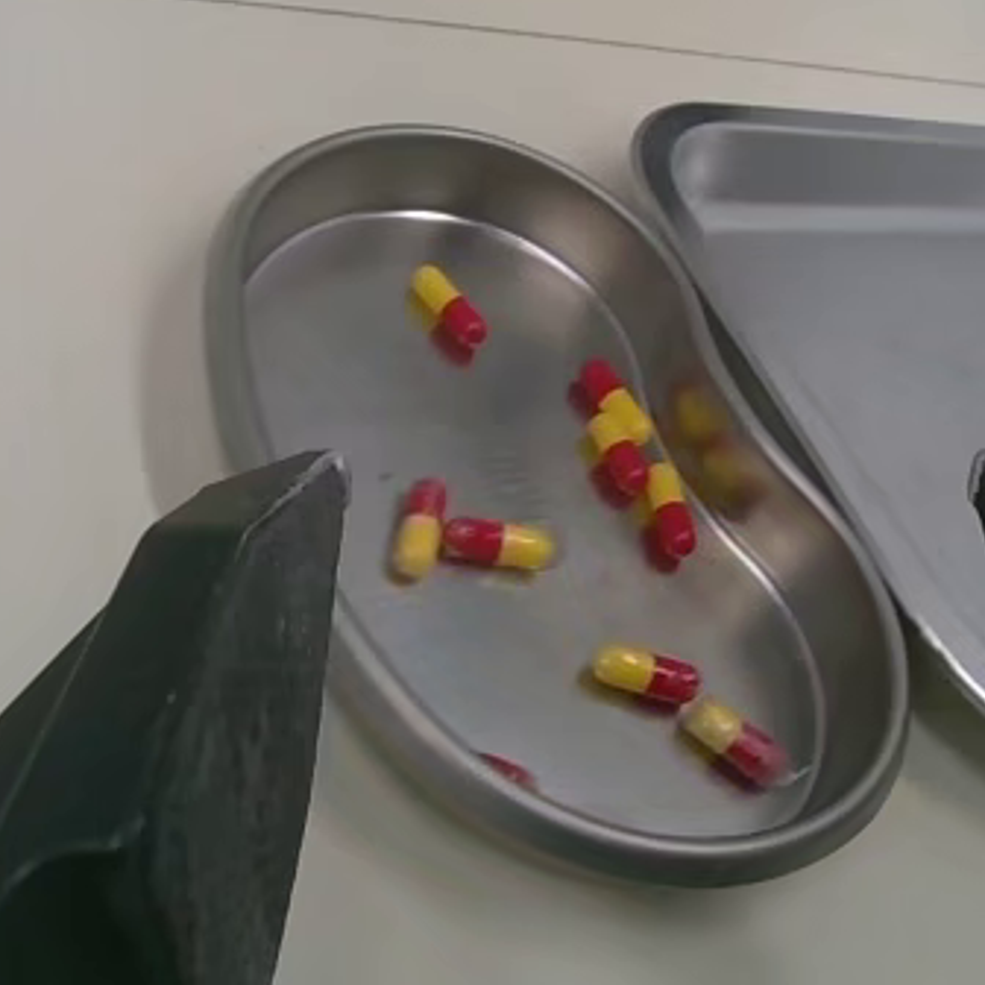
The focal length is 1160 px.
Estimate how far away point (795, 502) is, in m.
0.240
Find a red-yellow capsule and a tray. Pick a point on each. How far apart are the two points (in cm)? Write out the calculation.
Red-yellow capsule: at (625, 669), depth ~ 21.4 cm
Tray: at (461, 663), depth ~ 21.0 cm
Difference across the image ~ 3.0 cm
Depth difference = 21.4 - 21.0 = 0.4 cm
Distance = sqrt(difference across the image**2 + depth difference**2) = sqrt(3.0**2 + 0.4**2) = 3.0 cm
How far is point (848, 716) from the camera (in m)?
0.219
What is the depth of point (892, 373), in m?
0.329
